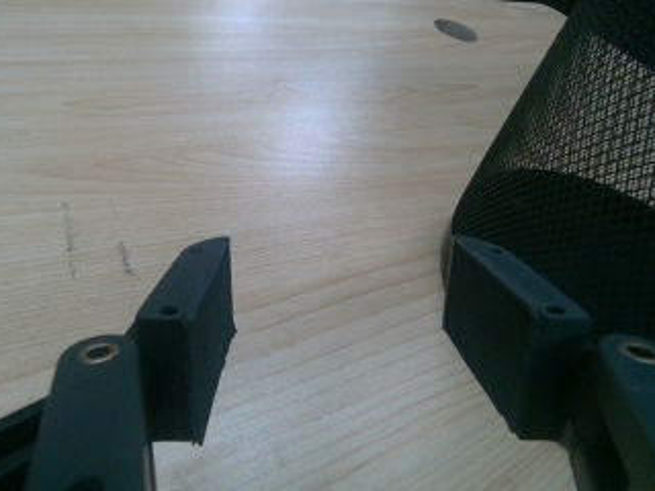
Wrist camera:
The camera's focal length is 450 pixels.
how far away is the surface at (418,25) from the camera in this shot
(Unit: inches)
18.2
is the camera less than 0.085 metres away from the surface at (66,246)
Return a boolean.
false
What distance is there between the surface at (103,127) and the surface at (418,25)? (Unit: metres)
0.353
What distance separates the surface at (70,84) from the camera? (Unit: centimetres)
25.1
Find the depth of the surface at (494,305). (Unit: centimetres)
8.5
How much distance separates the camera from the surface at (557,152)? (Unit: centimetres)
17.1
